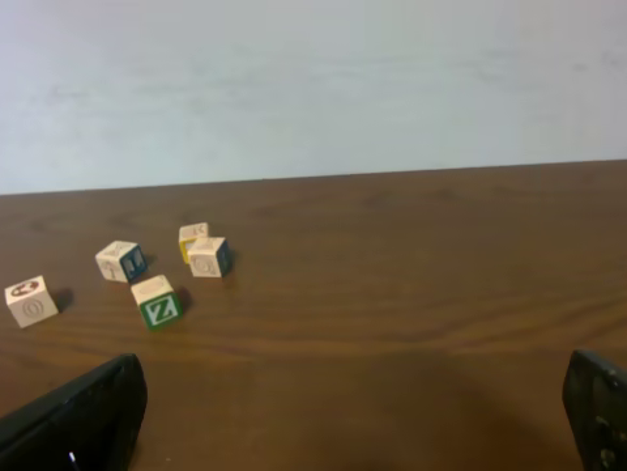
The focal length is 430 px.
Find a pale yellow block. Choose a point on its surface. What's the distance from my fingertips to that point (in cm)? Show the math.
Where the fingertips would meet: pixel (345, 389), depth ≈ 9.5 cm
Pale yellow block: pixel (107, 257), depth ≈ 40.8 cm
Ahead = object depth - fingertip depth = 40.8 - 9.5 = 31.3 cm
Right of the fingertips ≈ -23.0 cm
Down from the fingertips ≈ -1.2 cm
Total distance = sqrt(ahead^2 + right^2 + down^2) = sqrt(31.3^2 + (-23.0)^2 + (-1.2)^2) = 38.9 cm
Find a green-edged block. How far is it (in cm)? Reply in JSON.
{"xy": [162, 308], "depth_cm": 36.2}
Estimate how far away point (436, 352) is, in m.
0.320
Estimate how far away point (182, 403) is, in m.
0.295
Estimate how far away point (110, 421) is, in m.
0.083
